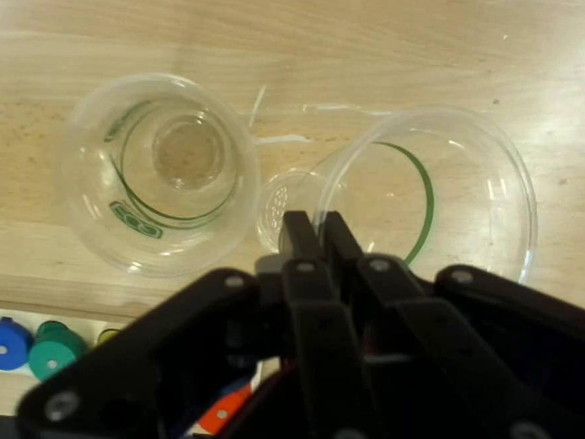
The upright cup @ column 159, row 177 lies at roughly 32.9 cm from the camera.
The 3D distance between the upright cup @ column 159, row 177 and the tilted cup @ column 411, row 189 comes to 17.6 cm.
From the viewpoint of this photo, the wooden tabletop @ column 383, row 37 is 31.7 cm away.
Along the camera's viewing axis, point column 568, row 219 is 34.8 cm out.
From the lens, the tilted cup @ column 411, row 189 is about 35.4 cm away.
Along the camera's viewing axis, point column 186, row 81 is 31.5 cm out.
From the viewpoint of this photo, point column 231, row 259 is 34.9 cm away.
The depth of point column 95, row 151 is 32.4 cm.
